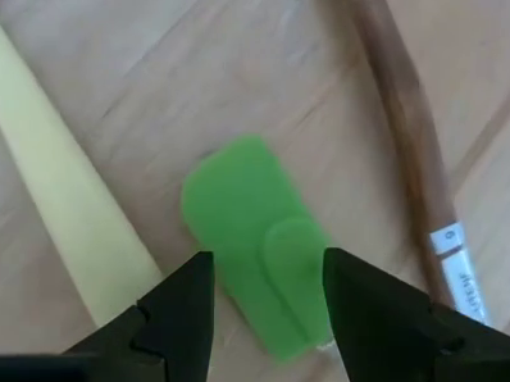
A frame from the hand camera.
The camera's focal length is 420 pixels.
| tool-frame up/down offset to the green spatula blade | up by 0.005 m |
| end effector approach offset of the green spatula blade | 0.009 m |
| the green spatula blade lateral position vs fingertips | left by 0.004 m |
